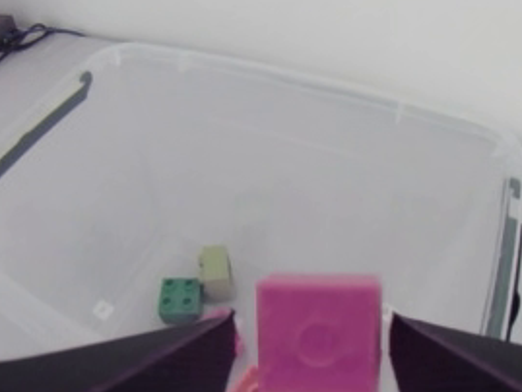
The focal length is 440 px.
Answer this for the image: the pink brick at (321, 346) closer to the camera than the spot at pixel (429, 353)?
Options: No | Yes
No
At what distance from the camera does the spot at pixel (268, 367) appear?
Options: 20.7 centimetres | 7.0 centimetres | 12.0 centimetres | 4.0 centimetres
12.0 centimetres
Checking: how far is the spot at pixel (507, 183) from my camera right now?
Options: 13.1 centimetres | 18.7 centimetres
18.7 centimetres
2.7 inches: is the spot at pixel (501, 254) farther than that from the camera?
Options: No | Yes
Yes
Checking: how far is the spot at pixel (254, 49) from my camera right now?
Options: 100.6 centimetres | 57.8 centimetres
57.8 centimetres
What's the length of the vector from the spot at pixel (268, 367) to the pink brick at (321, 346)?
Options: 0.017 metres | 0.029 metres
0.017 metres
